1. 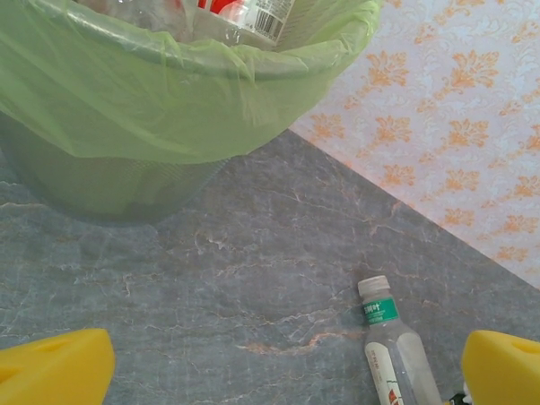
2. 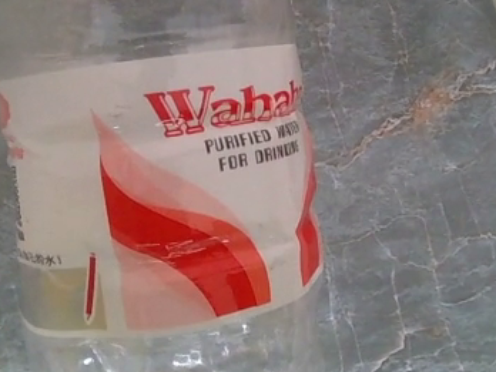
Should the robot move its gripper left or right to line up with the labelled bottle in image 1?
right
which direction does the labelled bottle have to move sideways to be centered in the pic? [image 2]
right
